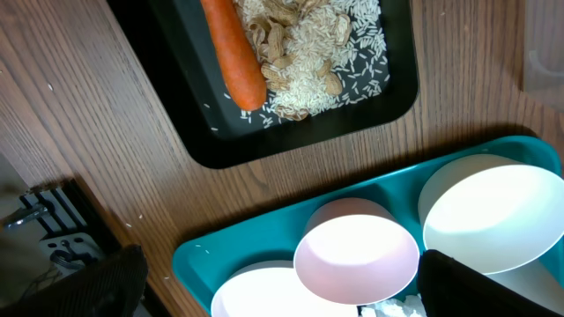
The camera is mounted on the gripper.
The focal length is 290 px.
Query: In the photo, is the black tray at pixel column 163, row 23 right or left of the teal tray at pixel column 261, row 239?
Result: Left.
Query: Is the small pink round bowl at pixel column 357, row 251 on the right-hand or left-hand side of the black tray at pixel column 163, row 23 in this picture?
Result: Right.
Query: Can you tell me whether the gripper should move up or down in the image to get away from the carrot?
Result: Down.
Query: Measured against the carrot, does the small pink round bowl at pixel column 357, row 251 sit left or right in the frame?
Result: Right.
Query: To drag the carrot across to the teal tray at pixel column 261, row 239, does it go up or down in the image?
Result: Down.
Query: Does the teal tray at pixel column 261, row 239 have to move farther from or closer to the camera to get to the carrot?
Result: Closer.
